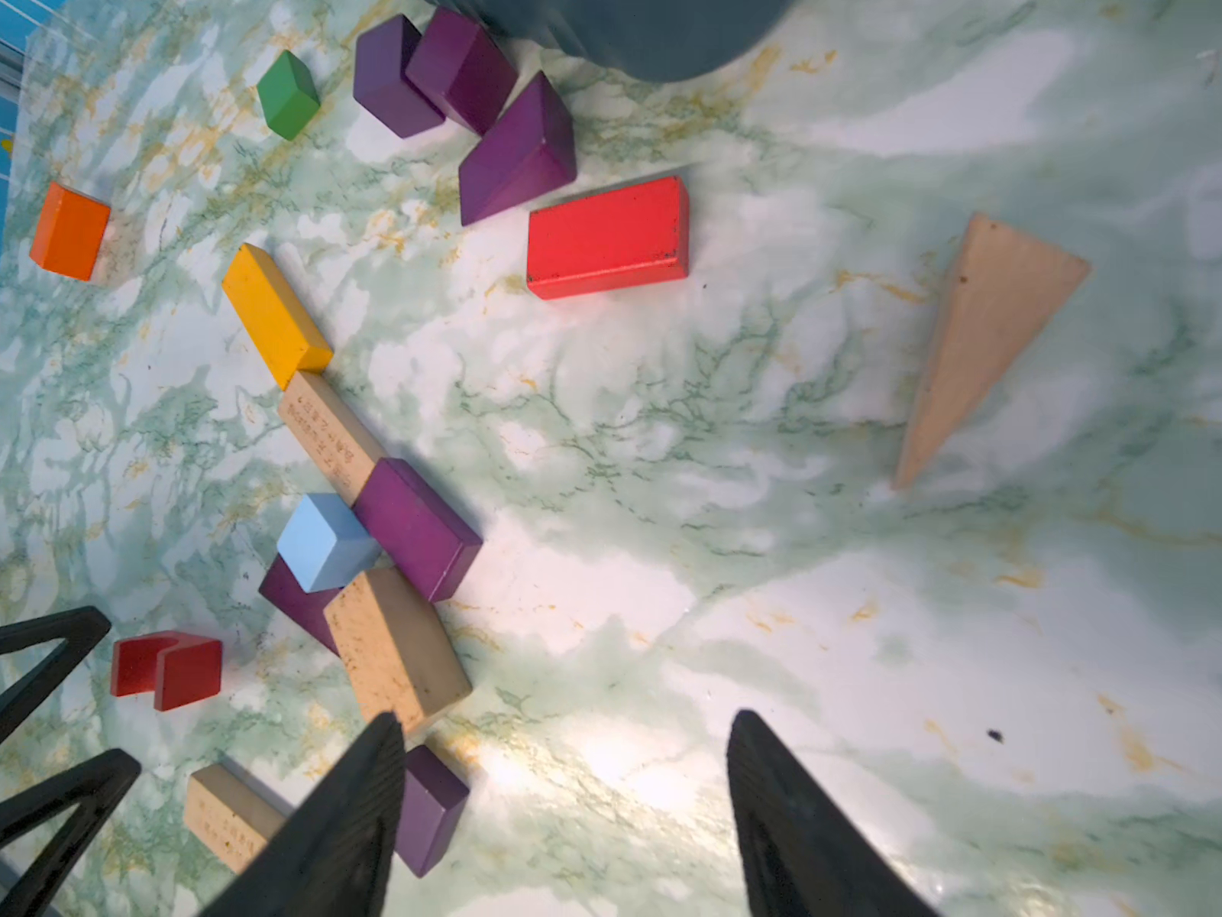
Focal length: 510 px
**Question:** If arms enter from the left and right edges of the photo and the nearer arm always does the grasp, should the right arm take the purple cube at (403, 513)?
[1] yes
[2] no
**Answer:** [2] no

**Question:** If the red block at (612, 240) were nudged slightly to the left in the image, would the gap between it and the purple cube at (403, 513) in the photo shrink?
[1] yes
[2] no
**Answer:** [1] yes

